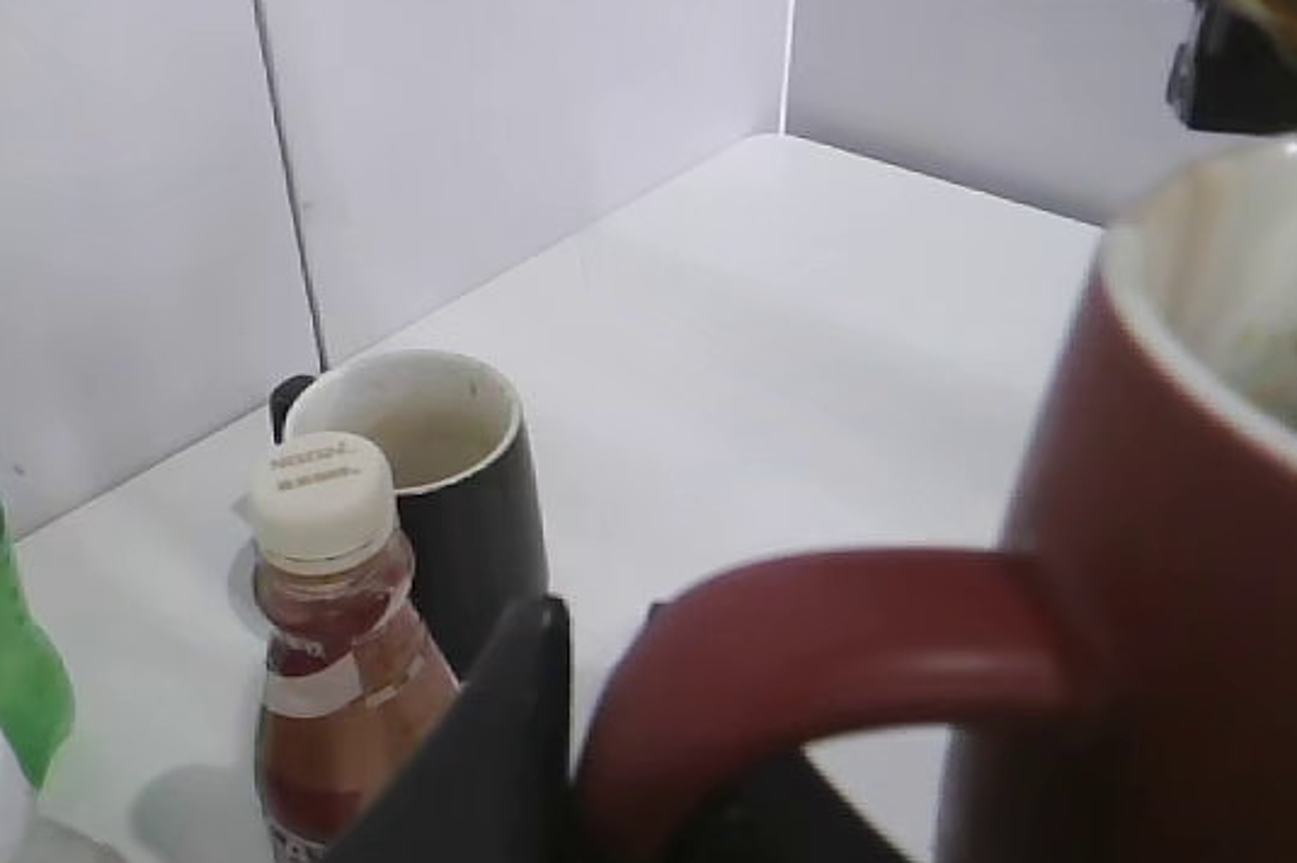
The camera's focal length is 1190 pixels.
If a person described the beige cap at (321, 498) as being to the left of the cup at (1140, 667) here, did they get it right?
yes

Cutting a strip off one side of this photo to lose the beige cap at (321, 498) but keep the cup at (1140, 667), which side should I cut, right or left?
left

If the only one of the cup at (1140, 667) and the beige cap at (321, 498) left unmoved is the one nearest the lens, is the cup at (1140, 667) left unmoved?
yes

If the rule is 'grab the beige cap at (321, 498) unless it is closer to the camera than the cup at (1140, 667)', should the beige cap at (321, 498) be grabbed?
yes

